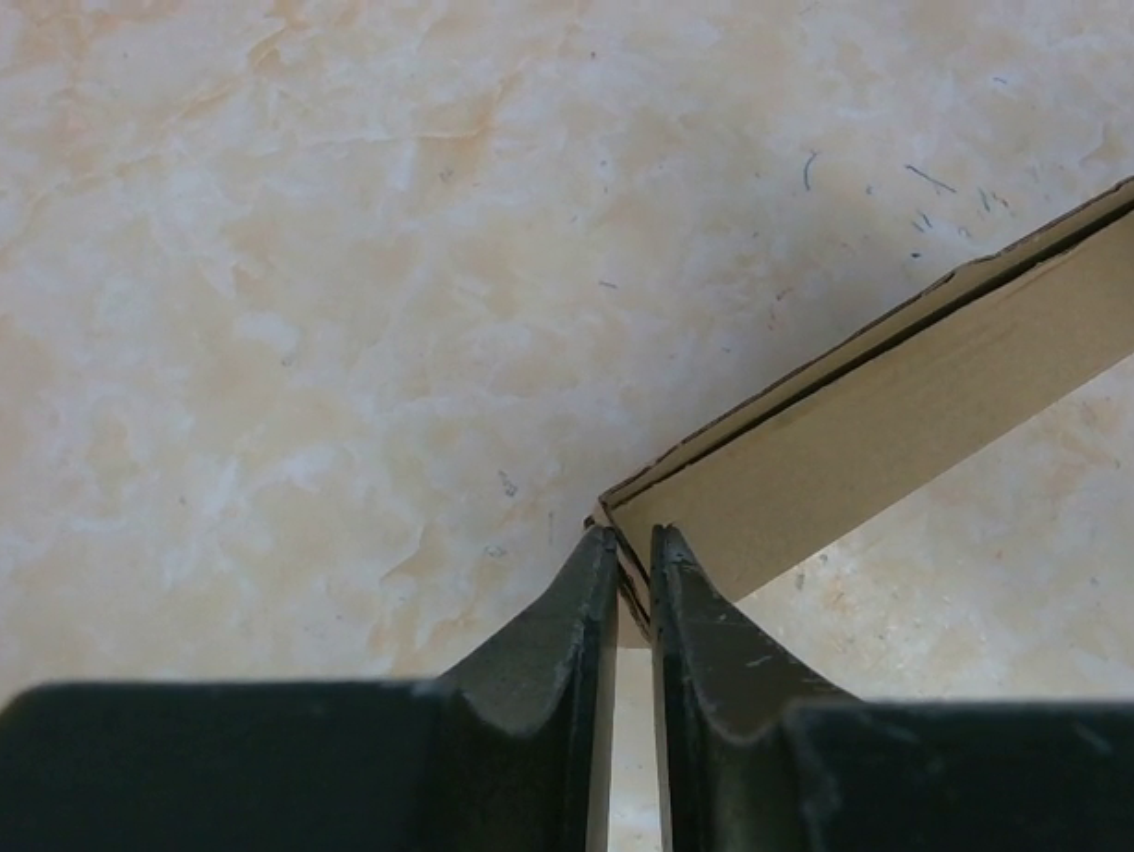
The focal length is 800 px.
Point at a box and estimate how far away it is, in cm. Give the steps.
Location: (785, 472)
Edges: (936, 281), (1023, 420)
Size in the image = √((1023 - 936)² + (420 - 281)²) = 164 px
Real size ≈ 3.8 cm
Depth = focal length · real size / size in the image = 800 · 3.8 / 164 = 18.5 cm
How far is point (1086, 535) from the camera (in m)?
0.315
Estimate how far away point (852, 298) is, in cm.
33.3
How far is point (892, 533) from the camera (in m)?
0.309
